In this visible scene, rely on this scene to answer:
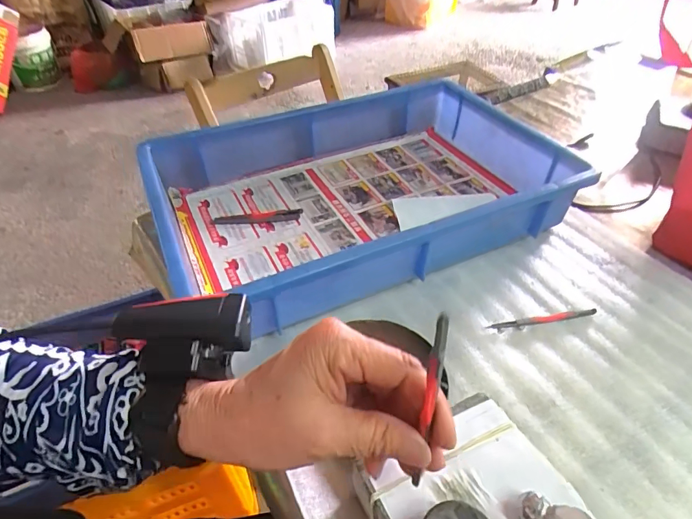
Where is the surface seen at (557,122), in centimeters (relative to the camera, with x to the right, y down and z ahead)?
(34.0, -22.1, 70.4)

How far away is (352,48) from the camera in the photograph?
2.191 m

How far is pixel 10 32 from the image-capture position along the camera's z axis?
1922 mm

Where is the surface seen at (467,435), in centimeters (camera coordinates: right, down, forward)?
(7.4, 10.8, 26.6)

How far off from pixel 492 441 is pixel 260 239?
32.0 centimetres

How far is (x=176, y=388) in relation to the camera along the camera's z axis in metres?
0.226

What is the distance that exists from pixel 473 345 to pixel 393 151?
33.5cm

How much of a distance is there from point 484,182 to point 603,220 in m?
0.145

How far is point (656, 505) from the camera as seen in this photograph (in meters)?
0.290

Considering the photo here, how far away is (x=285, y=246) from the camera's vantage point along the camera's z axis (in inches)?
18.77

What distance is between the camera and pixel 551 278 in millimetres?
439

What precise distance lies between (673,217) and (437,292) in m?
0.265

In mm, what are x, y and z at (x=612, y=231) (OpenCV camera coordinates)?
(306, -32, 500)

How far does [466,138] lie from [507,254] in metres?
0.228

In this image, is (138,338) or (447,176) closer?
(138,338)

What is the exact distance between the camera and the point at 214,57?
6.657 ft

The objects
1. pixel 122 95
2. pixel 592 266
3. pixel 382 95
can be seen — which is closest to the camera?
pixel 592 266

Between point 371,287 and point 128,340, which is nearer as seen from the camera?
point 128,340

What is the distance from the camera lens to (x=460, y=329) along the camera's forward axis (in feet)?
1.290

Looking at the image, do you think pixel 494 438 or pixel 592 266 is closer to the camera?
pixel 494 438

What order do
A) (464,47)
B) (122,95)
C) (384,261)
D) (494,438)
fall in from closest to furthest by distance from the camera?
(494,438), (384,261), (122,95), (464,47)

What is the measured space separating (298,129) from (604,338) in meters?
0.421

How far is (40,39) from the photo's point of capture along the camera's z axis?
6.826 feet
